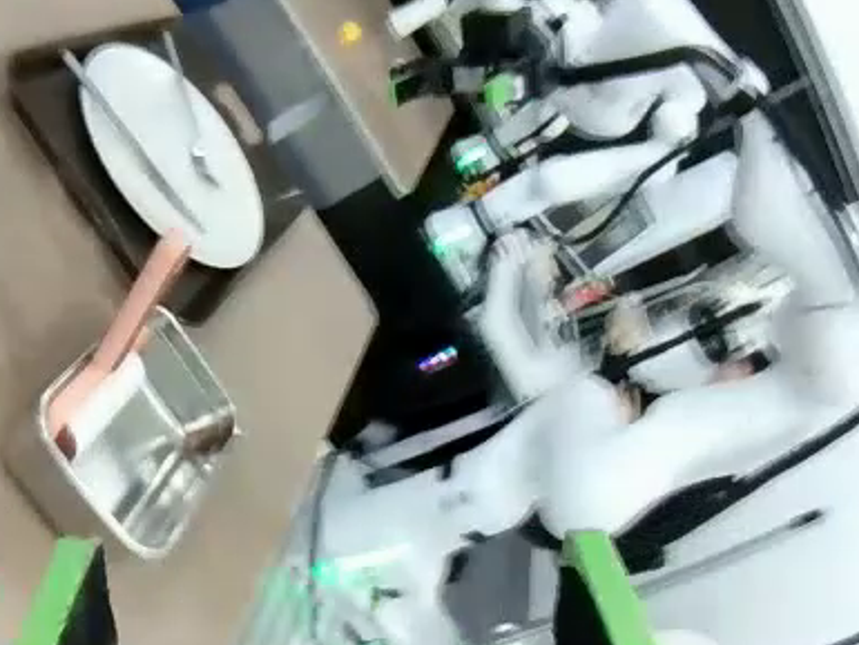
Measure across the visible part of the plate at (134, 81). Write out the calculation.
Real span ≈ 25.6 cm
Edge pixels: (94, 52), (248, 257)
Apparent span = √((248 - 94)² + (257 - 52)²) = 256 px
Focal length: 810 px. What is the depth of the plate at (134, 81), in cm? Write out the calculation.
Depth = focal length × real span / apparent span = 810 × 25.6 / 256 = 81.0 cm
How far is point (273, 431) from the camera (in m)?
0.764
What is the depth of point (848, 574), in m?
2.580
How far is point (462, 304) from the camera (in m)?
1.993
